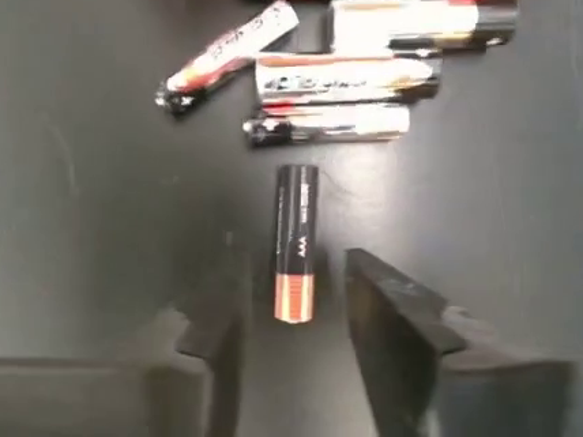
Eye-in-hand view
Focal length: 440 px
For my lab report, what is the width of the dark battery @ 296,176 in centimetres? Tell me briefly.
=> The dark battery @ 296,176 is approximately 1.0 centimetres in width.
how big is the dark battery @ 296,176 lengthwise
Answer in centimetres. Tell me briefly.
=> End to end, the dark battery @ 296,176 spans about 4.2 centimetres.
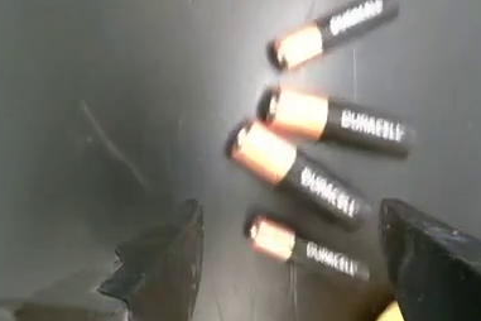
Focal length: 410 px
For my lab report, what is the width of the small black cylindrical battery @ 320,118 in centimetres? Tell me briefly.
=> The small black cylindrical battery @ 320,118 is approximately 1.4 centimetres in width.
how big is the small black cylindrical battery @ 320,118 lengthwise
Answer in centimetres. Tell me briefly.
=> End to end, the small black cylindrical battery @ 320,118 spans about 5.7 centimetres.
